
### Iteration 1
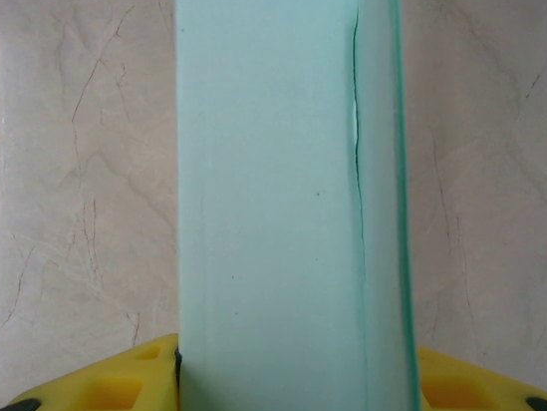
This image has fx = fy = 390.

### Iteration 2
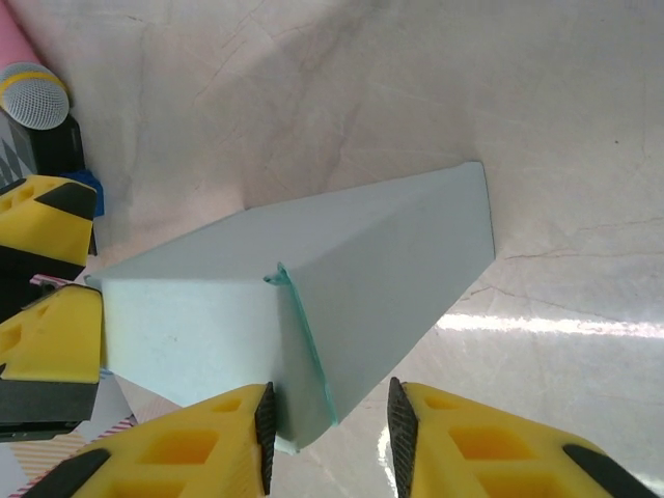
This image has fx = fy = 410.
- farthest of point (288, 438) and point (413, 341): Point (413, 341)
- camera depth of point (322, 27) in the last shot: 0.175m
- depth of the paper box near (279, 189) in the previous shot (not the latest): 0.072m
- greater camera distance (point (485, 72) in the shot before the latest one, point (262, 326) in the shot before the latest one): Point (485, 72) in the shot before the latest one
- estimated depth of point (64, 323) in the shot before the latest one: 0.164m
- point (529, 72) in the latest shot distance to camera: 0.131m
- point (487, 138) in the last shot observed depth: 0.147m
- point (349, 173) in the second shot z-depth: 0.195m
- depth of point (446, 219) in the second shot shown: 0.130m
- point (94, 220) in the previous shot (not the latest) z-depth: 0.170m
